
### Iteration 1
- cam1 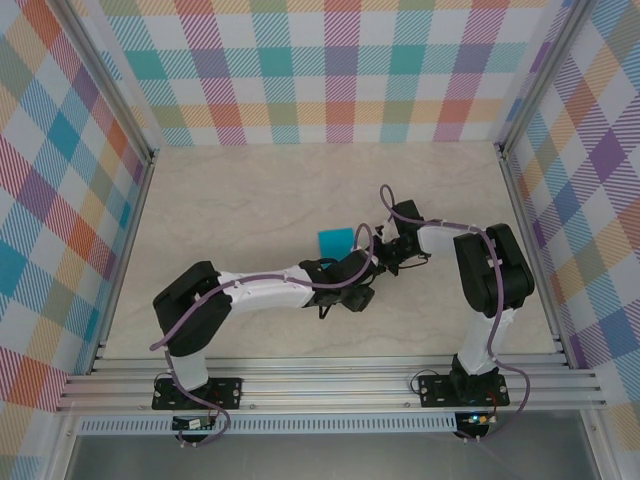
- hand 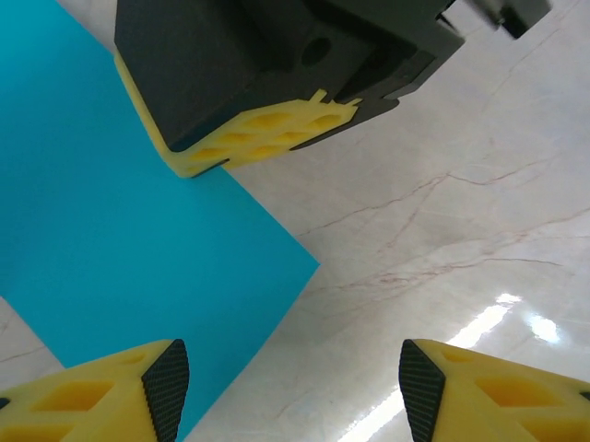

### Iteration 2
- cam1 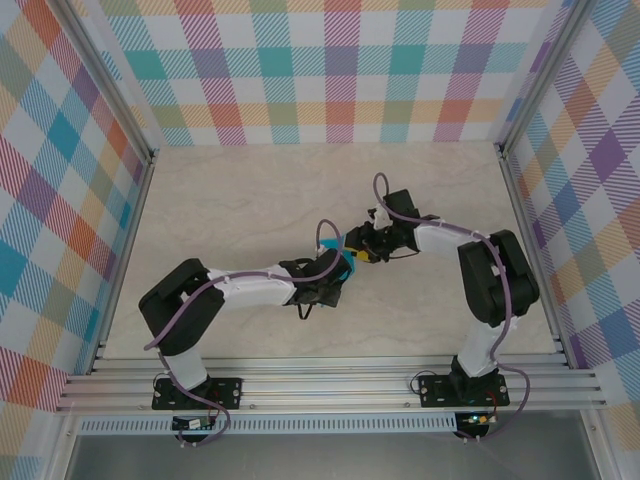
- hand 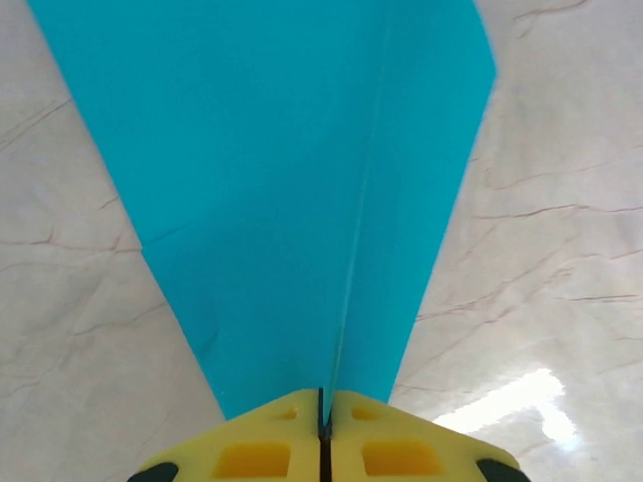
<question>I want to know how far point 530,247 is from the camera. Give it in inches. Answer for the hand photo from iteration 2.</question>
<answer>around 4.5 in</answer>
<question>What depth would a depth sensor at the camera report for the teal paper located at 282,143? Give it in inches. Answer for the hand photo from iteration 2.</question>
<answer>around 4.2 in</answer>
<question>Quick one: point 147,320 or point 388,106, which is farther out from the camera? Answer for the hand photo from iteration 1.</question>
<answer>point 147,320</answer>
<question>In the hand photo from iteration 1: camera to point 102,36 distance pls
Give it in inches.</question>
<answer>around 6.0 in</answer>
